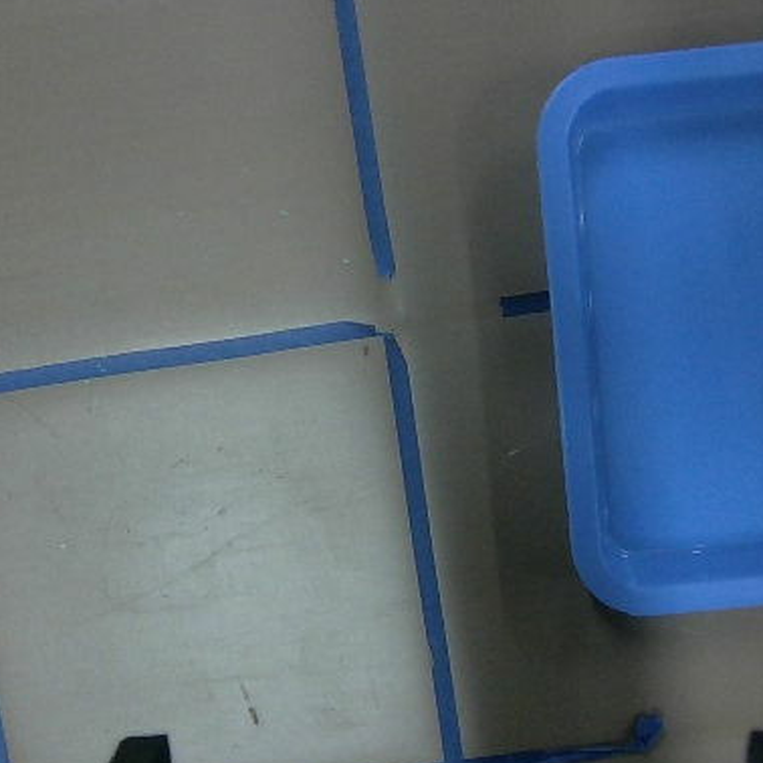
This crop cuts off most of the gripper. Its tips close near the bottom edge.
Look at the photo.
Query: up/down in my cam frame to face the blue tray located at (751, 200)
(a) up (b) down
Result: (a) up
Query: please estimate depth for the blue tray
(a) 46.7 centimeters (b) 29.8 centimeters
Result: (a) 46.7 centimeters
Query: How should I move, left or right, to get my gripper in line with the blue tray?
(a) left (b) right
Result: (b) right
